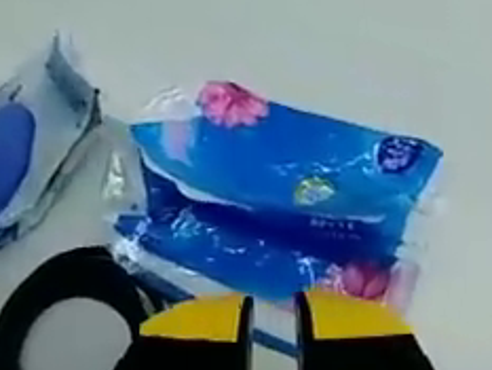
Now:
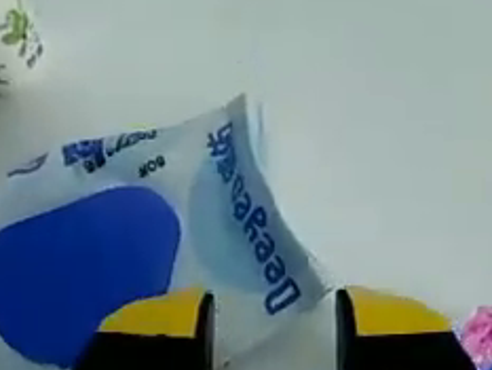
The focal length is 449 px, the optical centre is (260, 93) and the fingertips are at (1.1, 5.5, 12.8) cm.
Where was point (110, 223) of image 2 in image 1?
out of view
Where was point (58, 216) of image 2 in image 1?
out of view
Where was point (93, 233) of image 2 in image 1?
out of view
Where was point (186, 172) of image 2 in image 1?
[35, 86]
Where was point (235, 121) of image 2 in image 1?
[56, 46]
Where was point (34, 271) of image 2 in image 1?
out of view
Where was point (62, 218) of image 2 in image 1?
out of view
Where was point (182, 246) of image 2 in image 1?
[36, 128]
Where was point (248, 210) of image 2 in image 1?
[72, 94]
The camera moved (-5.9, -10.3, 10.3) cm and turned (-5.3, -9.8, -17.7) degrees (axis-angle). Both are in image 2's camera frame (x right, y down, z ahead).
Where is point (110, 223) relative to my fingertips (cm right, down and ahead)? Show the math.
Match in image 1: out of view, so can't triangulate
Depth by eye ≈ 18.1 cm
Right of the camera ≈ -6.5 cm
Down from the camera ≈ 5.6 cm
Offset = (right, down, depth) - fingertips = (-6.5, 5.6, 18.1) - (1.1, 5.5, 12.8) = (-7.6, 0.1, 5.3) cm
If I closed now, would that point be between the fingertips? no
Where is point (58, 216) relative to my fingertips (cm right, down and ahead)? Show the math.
Match in image 1: out of view, so can't triangulate
Depth by eye ≈ 18.6 cm
Right of the camera ≈ -9.3 cm
Down from the camera ≈ 5.7 cm
Offset = (right, down, depth) - fingertips = (-9.3, 5.7, 18.6) - (1.1, 5.5, 12.8) = (-10.4, 0.2, 5.8) cm
If I closed now, would that point be between the fingertips? no
